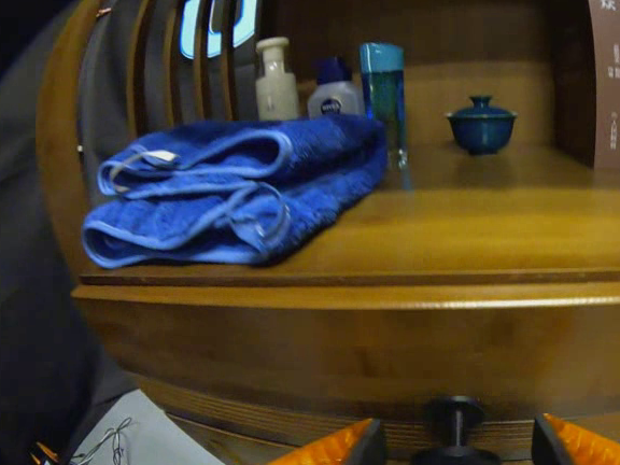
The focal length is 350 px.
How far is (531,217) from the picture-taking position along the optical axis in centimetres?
14.6

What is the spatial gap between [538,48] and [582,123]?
0.595ft

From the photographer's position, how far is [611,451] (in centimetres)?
5.9

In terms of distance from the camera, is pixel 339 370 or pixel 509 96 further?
pixel 509 96

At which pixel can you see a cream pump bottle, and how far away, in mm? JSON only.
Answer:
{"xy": [277, 80], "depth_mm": 352}

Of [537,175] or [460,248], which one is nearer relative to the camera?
[460,248]

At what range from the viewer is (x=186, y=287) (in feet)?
0.54

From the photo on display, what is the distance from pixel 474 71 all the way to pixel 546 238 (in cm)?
36.3

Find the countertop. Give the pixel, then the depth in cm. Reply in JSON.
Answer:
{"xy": [535, 224], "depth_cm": 13.7}

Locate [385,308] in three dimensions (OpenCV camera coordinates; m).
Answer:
(0.024, 0.028, 0.110)

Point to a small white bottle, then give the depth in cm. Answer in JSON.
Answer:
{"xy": [334, 92], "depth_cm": 35.3}

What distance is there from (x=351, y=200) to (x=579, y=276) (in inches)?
5.60

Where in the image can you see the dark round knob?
[453,456]

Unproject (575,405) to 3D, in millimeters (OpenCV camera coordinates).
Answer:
(102, 81, 95)

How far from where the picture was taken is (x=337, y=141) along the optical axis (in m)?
0.20

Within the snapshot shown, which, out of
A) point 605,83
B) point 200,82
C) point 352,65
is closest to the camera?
point 605,83

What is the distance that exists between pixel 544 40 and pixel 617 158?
24.4 centimetres

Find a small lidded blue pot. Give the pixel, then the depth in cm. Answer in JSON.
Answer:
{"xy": [481, 125], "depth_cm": 30.0}

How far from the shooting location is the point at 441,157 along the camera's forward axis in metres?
0.32

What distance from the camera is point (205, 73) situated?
35.6 cm

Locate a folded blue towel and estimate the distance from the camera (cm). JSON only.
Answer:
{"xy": [234, 186], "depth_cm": 17.0}

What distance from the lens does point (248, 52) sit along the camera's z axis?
1.460ft

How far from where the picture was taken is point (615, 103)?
0.19 meters
